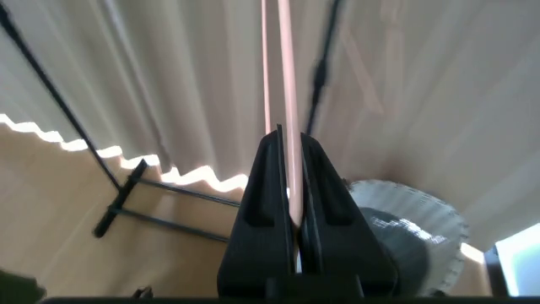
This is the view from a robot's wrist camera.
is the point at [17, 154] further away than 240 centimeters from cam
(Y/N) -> N
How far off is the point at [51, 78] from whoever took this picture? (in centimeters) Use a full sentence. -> From the lens, the point at [51, 78] is about 94.6 centimeters away.
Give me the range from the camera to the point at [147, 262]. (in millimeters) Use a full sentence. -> The camera sees the point at [147, 262] at a depth of 1063 millimeters.
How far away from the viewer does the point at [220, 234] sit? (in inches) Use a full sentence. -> The distance from the camera to the point at [220, 234] is 45.0 inches.
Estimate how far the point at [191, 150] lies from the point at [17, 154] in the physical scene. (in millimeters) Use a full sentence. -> A string stretched from the point at [17, 154] to the point at [191, 150] would measure 929 millimeters.
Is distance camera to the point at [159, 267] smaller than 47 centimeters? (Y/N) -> N
